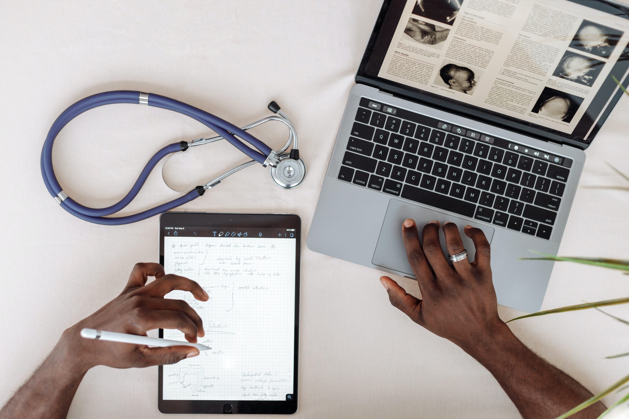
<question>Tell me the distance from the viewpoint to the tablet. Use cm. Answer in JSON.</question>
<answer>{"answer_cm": 66.2}</answer>
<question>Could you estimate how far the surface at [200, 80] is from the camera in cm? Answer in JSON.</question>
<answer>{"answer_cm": 68.7}</answer>
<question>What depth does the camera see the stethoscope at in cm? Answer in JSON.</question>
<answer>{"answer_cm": 65.6}</answer>
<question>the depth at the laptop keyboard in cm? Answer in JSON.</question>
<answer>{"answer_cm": 66.1}</answer>
